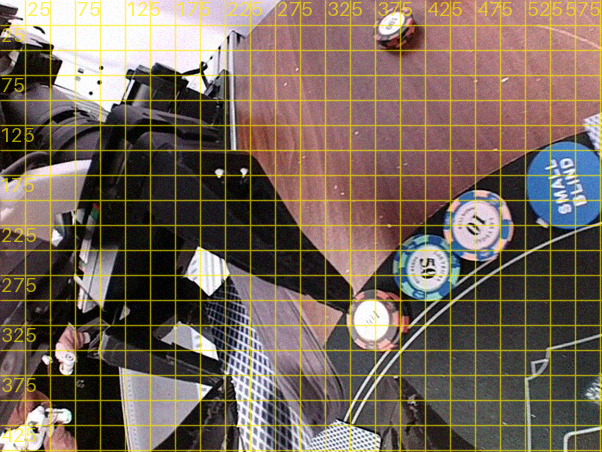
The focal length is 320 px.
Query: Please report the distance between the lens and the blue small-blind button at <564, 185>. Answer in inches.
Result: 5.1
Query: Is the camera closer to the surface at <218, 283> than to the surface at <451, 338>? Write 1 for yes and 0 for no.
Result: 0
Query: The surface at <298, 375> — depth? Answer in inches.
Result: 2.8
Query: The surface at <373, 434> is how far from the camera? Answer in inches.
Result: 7.1
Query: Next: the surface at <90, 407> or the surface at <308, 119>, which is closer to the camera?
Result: surface at <308, 119>
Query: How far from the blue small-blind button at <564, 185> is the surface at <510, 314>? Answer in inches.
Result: 3.0
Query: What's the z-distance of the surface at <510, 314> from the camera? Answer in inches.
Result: 5.7
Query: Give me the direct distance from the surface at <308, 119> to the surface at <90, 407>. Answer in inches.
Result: 42.3
